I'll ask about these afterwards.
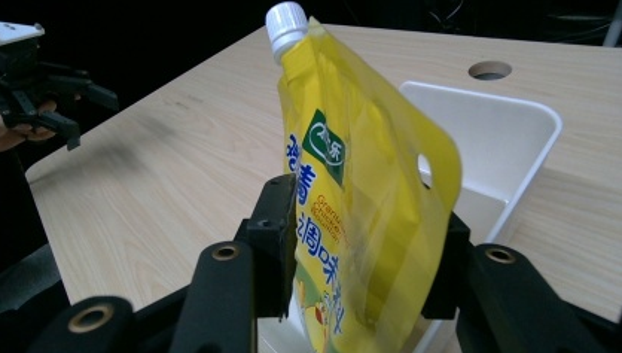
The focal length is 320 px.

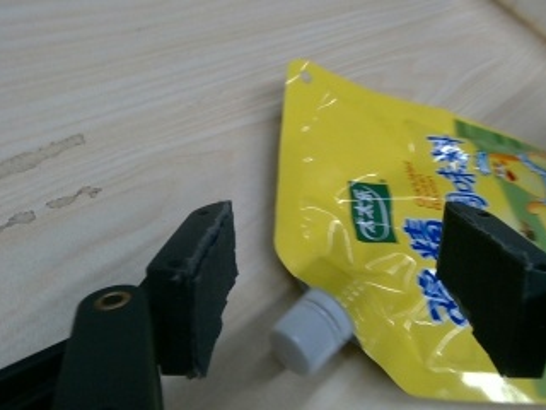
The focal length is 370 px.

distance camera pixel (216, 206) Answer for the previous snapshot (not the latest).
Approximately 36.1cm

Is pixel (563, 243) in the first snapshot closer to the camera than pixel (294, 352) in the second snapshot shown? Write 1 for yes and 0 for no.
0

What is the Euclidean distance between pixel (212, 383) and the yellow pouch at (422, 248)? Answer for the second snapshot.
Approximately 9.8cm

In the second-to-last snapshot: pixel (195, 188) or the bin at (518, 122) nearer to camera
The bin at (518, 122)

